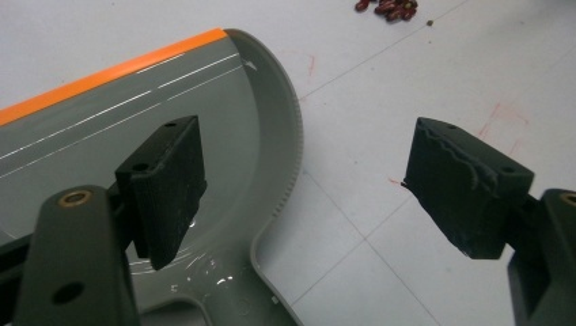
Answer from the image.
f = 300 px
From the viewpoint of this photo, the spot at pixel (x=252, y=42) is 20.4 centimetres away.
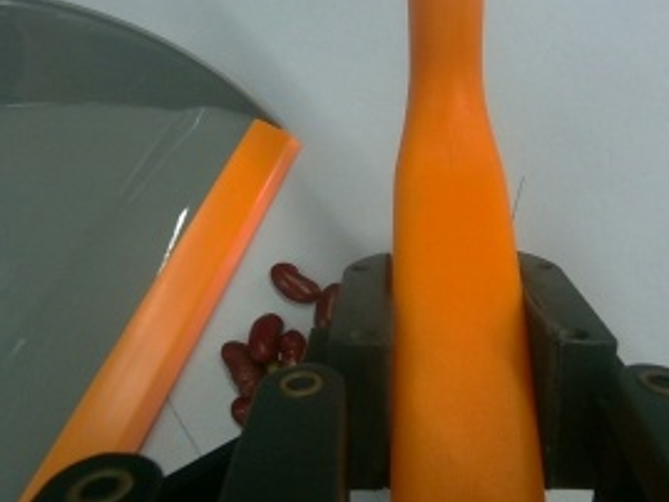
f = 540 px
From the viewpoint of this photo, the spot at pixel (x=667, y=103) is 19.7 centimetres away.
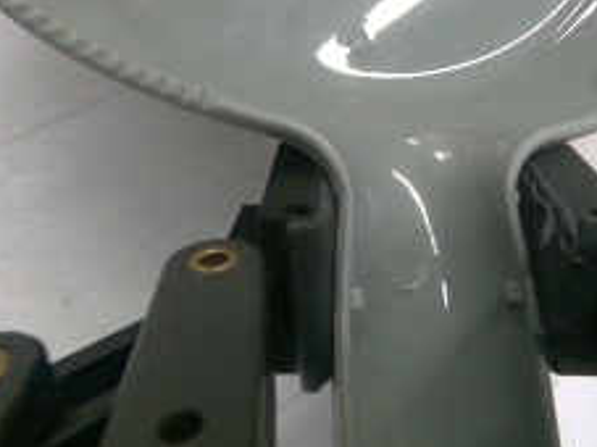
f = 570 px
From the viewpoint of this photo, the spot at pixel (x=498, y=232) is 8.4 centimetres away.
